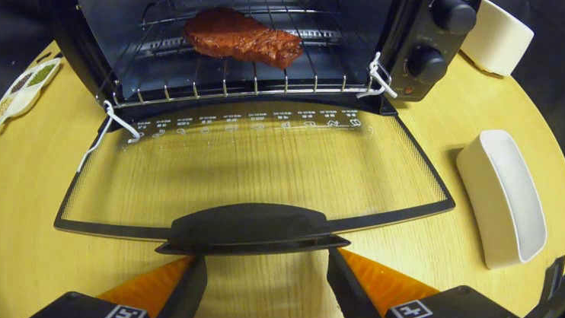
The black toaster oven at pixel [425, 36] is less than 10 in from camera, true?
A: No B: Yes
B
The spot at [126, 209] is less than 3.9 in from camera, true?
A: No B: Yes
A
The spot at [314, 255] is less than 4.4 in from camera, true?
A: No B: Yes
A
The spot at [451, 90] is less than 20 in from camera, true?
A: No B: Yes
B
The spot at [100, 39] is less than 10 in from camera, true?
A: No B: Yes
B
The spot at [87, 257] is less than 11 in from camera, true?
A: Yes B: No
A
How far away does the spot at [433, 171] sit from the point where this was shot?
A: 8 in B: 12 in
A
